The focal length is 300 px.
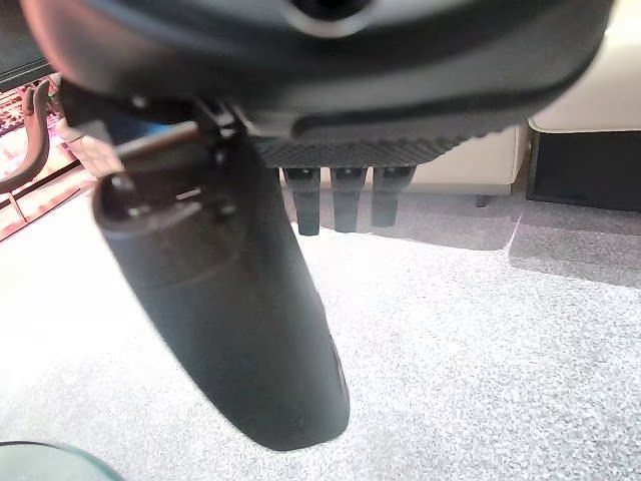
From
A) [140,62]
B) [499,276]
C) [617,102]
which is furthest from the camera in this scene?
[499,276]

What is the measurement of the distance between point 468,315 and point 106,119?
21.92 inches

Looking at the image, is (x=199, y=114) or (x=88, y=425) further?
(x=88, y=425)

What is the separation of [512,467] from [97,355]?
0.915m

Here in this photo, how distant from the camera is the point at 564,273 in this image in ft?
1.680

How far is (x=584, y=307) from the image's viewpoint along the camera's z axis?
1.493ft

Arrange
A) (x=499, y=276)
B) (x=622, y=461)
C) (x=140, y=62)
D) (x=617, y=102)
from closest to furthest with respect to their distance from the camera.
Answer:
(x=140, y=62)
(x=622, y=461)
(x=617, y=102)
(x=499, y=276)

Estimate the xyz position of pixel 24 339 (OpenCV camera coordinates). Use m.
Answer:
(-0.981, 0.291, 0.985)

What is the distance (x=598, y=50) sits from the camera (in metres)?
0.052

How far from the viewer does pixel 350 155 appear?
0.246ft

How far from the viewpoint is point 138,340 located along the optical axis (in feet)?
2.542

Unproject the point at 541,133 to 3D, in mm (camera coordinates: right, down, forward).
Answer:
(400, -213, 545)

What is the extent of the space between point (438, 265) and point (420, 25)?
627mm

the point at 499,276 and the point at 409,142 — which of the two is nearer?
the point at 409,142

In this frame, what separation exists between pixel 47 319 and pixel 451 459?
1.296 metres

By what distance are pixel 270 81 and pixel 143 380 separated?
2.566ft

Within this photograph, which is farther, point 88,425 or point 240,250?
point 88,425

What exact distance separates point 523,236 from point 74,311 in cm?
133.0

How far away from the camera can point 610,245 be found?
20.64 inches

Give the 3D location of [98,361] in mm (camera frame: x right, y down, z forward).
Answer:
(-564, 280, 764)

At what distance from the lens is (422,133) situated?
57 millimetres

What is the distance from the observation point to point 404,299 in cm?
58.3

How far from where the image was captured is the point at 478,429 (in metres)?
0.382
